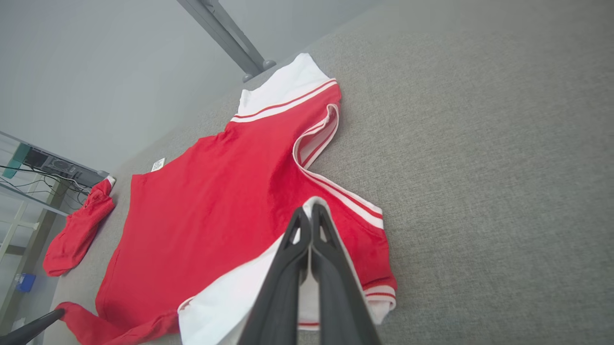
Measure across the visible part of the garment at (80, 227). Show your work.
True span: about 23.0 cm
Opposite edges: (50, 275), (112, 177)
Span in pixels = sqrt((112 - 50)^2 + (275 - 177)^2) = 116 px
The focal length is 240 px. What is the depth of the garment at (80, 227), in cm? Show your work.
Distance from the camera = focal length * true span / span in pixels = 240 * 23.0 / 116 = 47.6 cm
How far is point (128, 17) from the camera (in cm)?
52.6
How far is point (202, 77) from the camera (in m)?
0.677
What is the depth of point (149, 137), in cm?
89.8
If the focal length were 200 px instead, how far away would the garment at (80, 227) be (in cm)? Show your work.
Distance from the camera = focal length * true span / span in pixels = 200 * 23.0 / 116 = 39.7 cm
